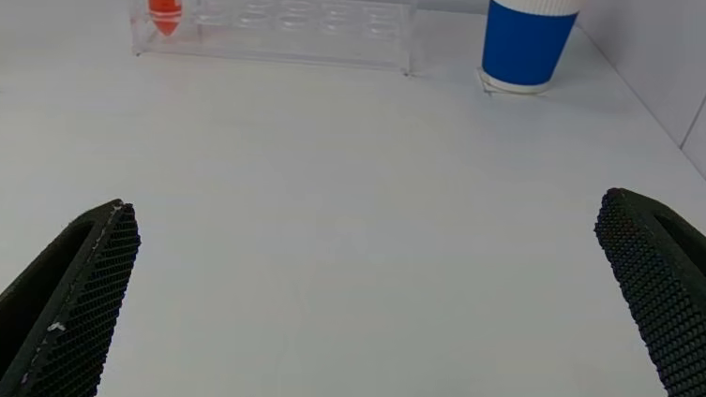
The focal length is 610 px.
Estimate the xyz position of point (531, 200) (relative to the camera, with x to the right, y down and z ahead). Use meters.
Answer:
(0.111, 0.002, 0.390)

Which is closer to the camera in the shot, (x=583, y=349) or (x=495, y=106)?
(x=583, y=349)

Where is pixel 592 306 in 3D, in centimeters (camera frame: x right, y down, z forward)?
(12.2, 5.6, 31.5)

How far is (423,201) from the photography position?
379mm

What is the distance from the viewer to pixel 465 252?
1.119ft

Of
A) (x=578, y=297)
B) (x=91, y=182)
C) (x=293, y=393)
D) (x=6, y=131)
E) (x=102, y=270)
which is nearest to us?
(x=102, y=270)

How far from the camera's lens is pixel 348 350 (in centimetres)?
27.5

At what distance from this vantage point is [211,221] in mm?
343

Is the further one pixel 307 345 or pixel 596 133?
pixel 596 133

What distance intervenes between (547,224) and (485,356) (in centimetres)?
12.0

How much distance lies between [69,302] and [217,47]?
468 mm

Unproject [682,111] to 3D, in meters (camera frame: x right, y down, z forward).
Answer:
(0.245, -0.064, 0.473)

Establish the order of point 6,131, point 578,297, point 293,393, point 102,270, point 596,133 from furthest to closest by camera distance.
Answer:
point 596,133 → point 6,131 → point 578,297 → point 293,393 → point 102,270

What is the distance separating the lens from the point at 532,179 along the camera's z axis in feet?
1.349

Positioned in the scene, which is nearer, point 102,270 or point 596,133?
point 102,270

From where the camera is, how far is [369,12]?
2.075 feet

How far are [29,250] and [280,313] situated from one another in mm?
138

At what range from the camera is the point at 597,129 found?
0.479m

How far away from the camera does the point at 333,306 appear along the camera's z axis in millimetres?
298

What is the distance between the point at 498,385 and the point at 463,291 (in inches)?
2.33

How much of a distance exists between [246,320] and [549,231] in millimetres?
189

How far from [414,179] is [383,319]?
5.09 inches

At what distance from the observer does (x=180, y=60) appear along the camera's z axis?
51.6 cm
